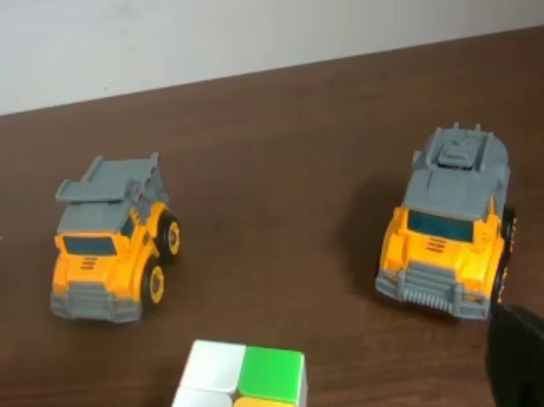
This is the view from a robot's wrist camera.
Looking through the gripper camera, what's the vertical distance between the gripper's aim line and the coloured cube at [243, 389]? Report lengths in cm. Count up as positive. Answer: -11.3
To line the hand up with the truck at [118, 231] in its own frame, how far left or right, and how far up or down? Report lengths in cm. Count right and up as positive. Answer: (-4.5, -10.4)
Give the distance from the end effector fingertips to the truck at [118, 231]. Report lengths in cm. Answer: 21.7
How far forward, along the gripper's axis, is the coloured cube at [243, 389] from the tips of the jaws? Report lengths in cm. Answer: 8.7
